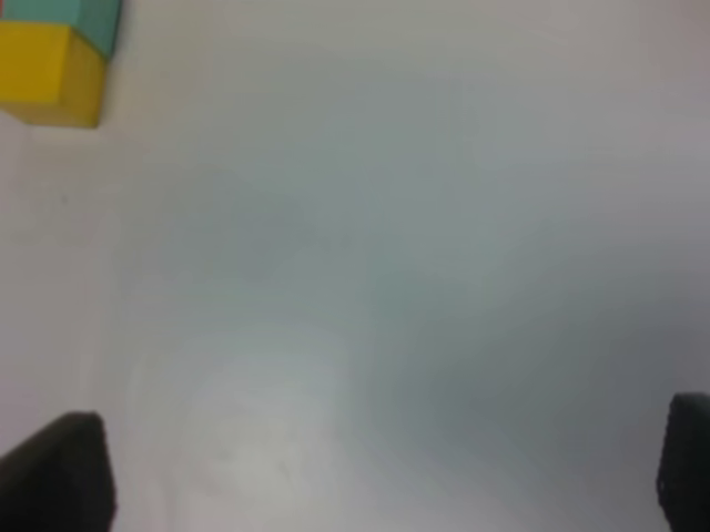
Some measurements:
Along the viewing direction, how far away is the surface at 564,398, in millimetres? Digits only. 322
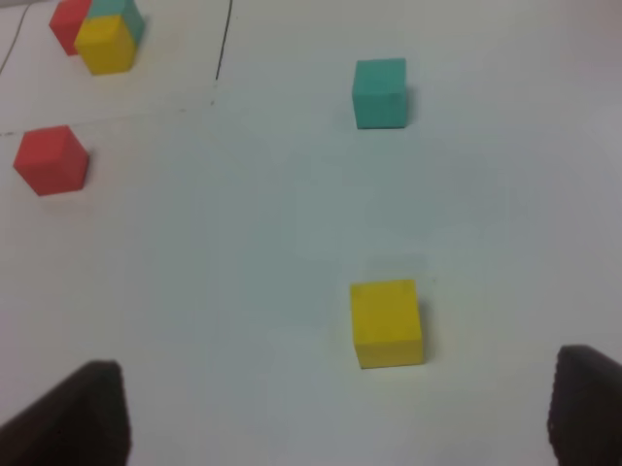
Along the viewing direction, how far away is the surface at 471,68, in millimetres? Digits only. 527
